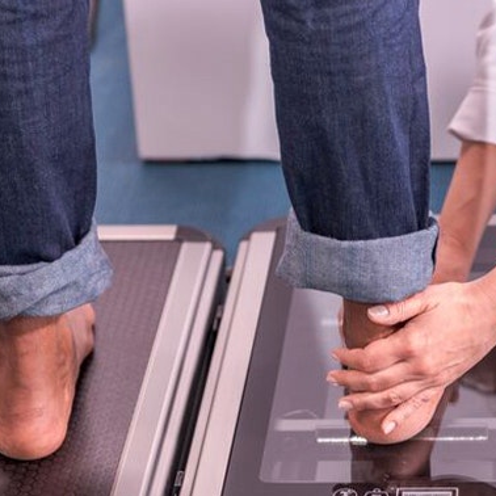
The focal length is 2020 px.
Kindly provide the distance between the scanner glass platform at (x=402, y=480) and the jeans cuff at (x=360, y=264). Approximately 32.2 centimetres
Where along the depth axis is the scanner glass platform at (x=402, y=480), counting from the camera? Approximately 222.5 centimetres
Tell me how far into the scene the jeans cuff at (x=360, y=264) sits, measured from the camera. Approximately 200.6 centimetres
